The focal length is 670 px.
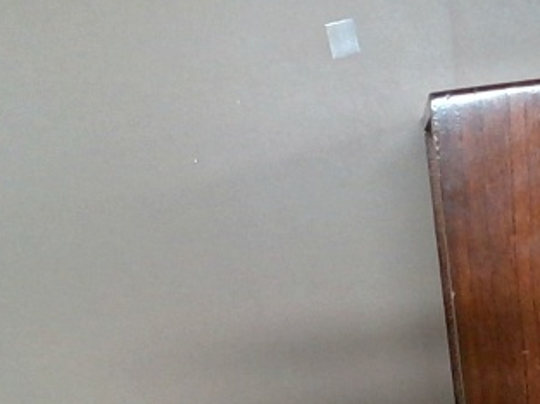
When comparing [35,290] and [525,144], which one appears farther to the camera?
[35,290]

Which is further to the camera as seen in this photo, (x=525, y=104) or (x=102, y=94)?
(x=102, y=94)

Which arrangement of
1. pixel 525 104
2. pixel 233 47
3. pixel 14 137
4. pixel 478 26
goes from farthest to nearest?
pixel 14 137, pixel 233 47, pixel 478 26, pixel 525 104

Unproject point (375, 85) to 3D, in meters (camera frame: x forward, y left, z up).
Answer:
(0.570, -0.090, 0.099)

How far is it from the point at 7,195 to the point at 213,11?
0.25m

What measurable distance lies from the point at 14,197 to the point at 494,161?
0.45 m

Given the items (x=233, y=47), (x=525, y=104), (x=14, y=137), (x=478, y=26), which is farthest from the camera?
(x=14, y=137)

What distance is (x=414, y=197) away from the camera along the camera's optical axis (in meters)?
0.57

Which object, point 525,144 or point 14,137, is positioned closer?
point 525,144

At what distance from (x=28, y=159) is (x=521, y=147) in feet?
1.47

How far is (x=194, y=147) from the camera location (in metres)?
0.60

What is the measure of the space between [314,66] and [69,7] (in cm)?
21.9

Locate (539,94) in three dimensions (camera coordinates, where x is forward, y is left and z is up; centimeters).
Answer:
(34.9, -14.6, 5.9)

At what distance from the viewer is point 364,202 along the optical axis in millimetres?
577

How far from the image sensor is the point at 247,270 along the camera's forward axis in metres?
0.60

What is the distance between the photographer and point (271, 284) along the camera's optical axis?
1.956 feet

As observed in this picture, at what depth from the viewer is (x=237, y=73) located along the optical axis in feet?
1.94

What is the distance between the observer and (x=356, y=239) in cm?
58.0

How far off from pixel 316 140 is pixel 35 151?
251mm

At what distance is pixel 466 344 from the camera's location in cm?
36.3

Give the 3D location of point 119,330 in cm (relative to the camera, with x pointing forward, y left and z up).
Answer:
(62.6, 13.4, -11.7)

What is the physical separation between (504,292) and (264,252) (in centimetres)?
27.3

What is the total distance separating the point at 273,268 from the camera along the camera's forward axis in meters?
0.59
